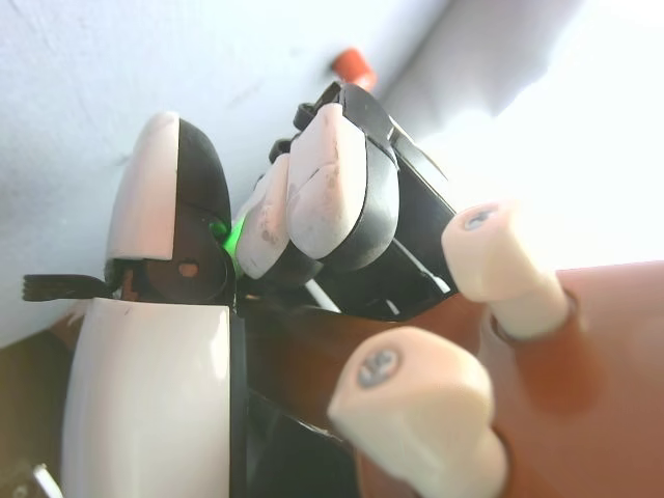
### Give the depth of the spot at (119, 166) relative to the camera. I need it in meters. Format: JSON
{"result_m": 0.31}

